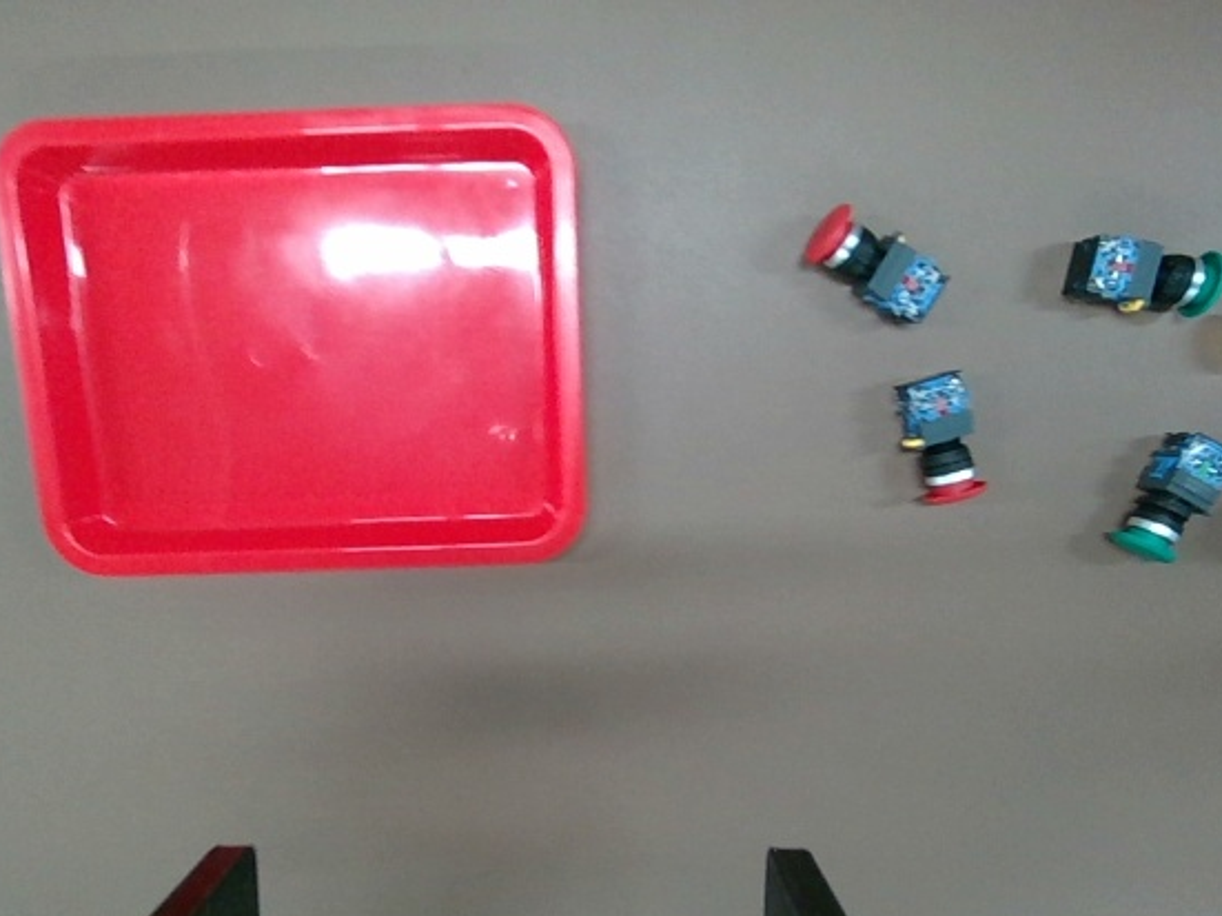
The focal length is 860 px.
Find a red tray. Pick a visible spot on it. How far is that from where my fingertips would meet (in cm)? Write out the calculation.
Where the fingertips would meet: pixel (514, 867), depth ≈ 16.4 cm
Red tray: pixel (298, 327), depth ≈ 52.7 cm
Forward = object depth - fingertip depth = 52.7 - 16.4 = 36.3 cm
Right of the fingertips ≈ -15.5 cm
Down from the fingertips ≈ -19.4 cm
Straight-line distance = sqrt(forward^2 + right^2 + down^2) = sqrt(36.3^2 + (-15.5)^2 + (-19.4)^2) = 44.0 cm
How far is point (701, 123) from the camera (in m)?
0.51
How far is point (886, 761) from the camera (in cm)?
58.7
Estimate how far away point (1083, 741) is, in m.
0.59
